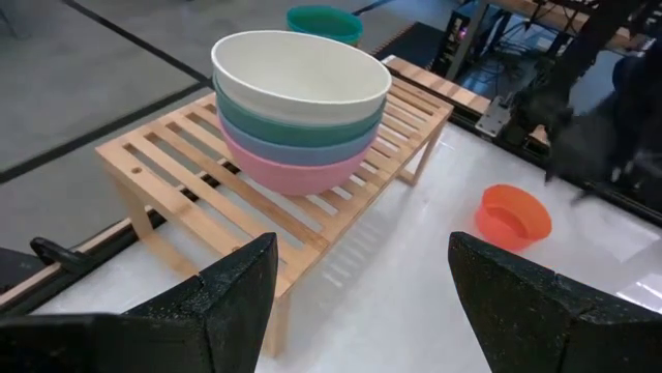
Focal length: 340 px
does the gripper's pointing line pass within 3.1 centimeters of the pink bowl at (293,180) -> No.
Range to the pink bowl? Use centimeters. Leave out the unit. -> 29
